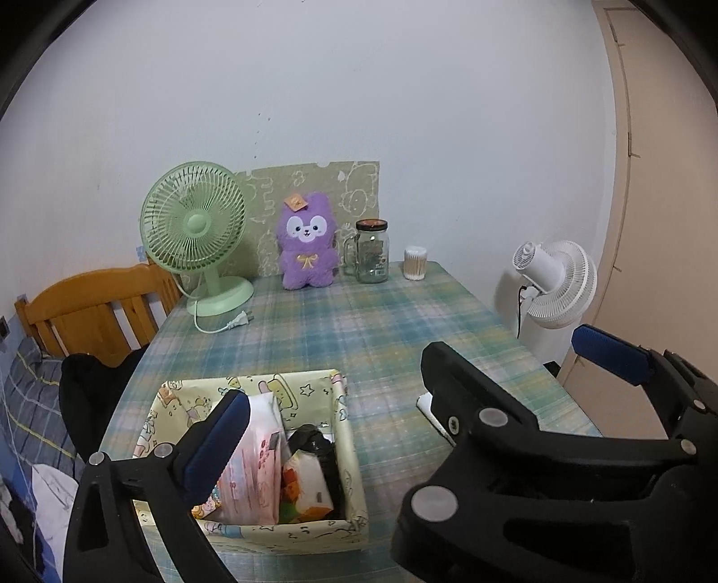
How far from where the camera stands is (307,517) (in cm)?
16.9

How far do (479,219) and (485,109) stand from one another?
1.135ft

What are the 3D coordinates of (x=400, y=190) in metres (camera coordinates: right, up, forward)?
(0.099, 0.321, 0.664)

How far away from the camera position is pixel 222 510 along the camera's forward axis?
183 mm

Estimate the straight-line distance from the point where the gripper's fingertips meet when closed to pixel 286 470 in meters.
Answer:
0.132

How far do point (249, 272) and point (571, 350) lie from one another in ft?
4.909

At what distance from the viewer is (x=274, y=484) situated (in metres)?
0.189

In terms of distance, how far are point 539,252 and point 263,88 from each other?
82.9 cm

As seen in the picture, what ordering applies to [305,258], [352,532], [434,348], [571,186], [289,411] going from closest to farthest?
[434,348] < [352,532] < [289,411] < [305,258] < [571,186]

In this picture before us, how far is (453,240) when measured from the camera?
2.513 feet

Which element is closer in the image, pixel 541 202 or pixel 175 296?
pixel 175 296

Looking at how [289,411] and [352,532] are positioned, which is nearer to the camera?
[352,532]

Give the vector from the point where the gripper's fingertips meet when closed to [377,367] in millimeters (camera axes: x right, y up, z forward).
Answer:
(23, -45, 276)

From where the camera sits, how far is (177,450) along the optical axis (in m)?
0.065

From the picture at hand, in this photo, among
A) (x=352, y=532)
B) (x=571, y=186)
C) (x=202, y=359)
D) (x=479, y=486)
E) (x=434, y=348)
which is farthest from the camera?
(x=571, y=186)

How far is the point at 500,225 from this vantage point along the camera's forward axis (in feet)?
2.529

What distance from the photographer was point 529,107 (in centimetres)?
56.9

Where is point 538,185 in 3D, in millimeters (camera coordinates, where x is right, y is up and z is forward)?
(596, 432, 719)

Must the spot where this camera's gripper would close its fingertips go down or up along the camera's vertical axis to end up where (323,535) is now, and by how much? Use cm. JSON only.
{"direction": "down", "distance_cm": 10.4}

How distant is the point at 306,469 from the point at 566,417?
1.136 feet

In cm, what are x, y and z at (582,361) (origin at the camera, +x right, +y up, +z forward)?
(112.2, -24.4, 106.2)

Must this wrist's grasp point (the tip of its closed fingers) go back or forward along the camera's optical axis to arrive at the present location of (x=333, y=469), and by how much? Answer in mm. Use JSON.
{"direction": "forward", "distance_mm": 87}

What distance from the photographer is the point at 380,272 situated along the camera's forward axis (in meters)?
0.642

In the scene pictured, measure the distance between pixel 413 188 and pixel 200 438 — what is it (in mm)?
725

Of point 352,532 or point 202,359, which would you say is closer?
point 352,532

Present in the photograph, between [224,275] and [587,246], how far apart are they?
1.397m

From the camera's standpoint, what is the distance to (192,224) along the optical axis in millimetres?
398
